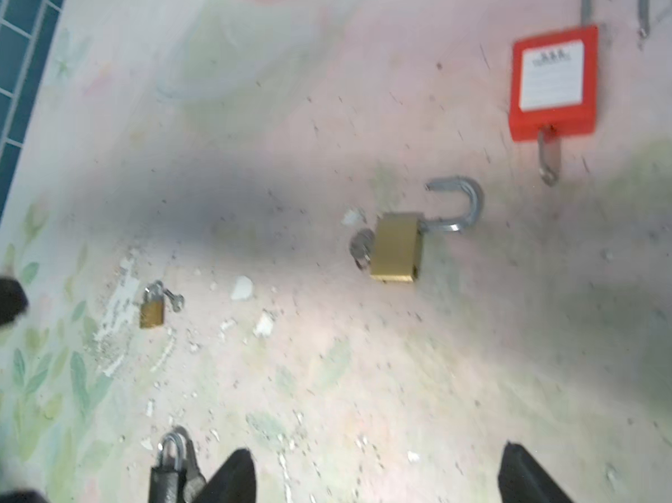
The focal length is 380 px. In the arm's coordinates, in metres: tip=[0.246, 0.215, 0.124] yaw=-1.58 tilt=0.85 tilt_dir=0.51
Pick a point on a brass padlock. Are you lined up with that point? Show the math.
Brass padlock: at (386, 250)
Going straight down, the gripper lands at: (479, 408)
Gap right in the image ≈ -0.044 m
Gap up in the image ≈ 0.080 m
Image right, in the arm's axes = (cos(yaw), sin(yaw)) = (cos(-1.58), sin(-1.58)) = (-0.009, -1.000)
Image up, in the arm's axes = (-sin(yaw), cos(yaw)) = (1.000, -0.009)
Move = gap right × image right + gap up × image up = -0.044 × (-0.009, -1.000) + 0.080 × (1.000, -0.009) = (0.080, 0.043) m
Target = tip + move = (0.246, 0.215) + (0.080, 0.043) = (0.326, 0.258) m
Length of the move = √(0.080² + 0.043²) = 0.091 m
Lined up (within 0.02 m)? 0.091 ≥ 0.02, so no
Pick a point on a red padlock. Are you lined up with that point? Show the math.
Red padlock: at (554, 61)
Going straight down, the gripper lands at: (479, 408)
Gap right in the image ≈ 0.054 m
Gap up in the image ≈ 0.154 m
Image right, in the arm's axes = (cos(yaw), sin(yaw)) = (cos(-1.58), sin(-1.58)) = (-0.009, -1.000)
Image up, in the arm's axes = (-sin(yaw), cos(yaw)) = (1.000, -0.009)
Move = gap right × image right + gap up × image up = 0.054 × (-0.009, -1.000) + 0.154 × (1.000, -0.009) = (0.154, -0.055) m
Target = tip + move = (0.246, 0.215) + (0.154, -0.055) = (0.400, 0.160) m
Length of the move = √(0.154² + (-0.055)²) = 0.164 m
Lined up (within 0.02 m)? 0.164 ≥ 0.02, so no
